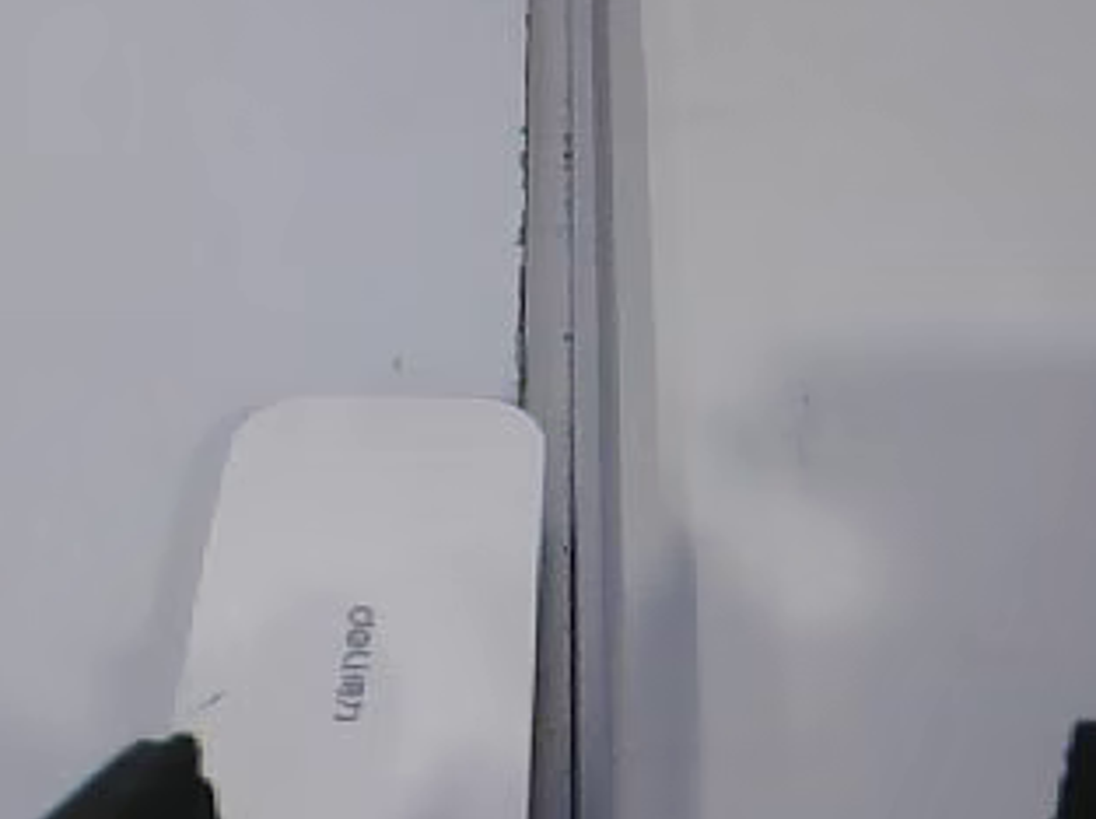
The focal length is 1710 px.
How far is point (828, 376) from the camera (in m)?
0.387
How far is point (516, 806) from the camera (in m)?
0.281
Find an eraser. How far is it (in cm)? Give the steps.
Position in the image: (379, 722)
Edges: (199, 739), (534, 755)
Size in the image = √((534 - 199)² + (755 - 739)²) = 335 px
Actual size ≈ 5.6 cm
Depth = focal length · actual size / size in the image = 1710 · 5.6 / 335 = 28.6 cm
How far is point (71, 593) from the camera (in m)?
0.344
